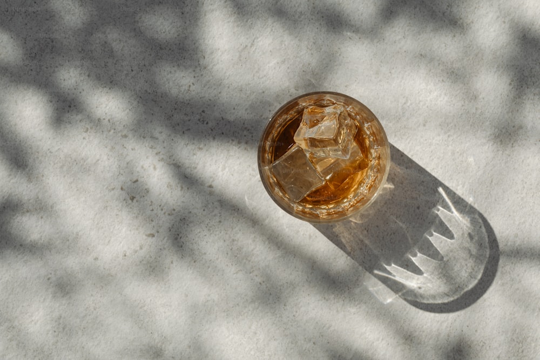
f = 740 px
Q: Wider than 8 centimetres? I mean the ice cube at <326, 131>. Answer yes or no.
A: No
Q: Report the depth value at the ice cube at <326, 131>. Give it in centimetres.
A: Around 46.3 centimetres
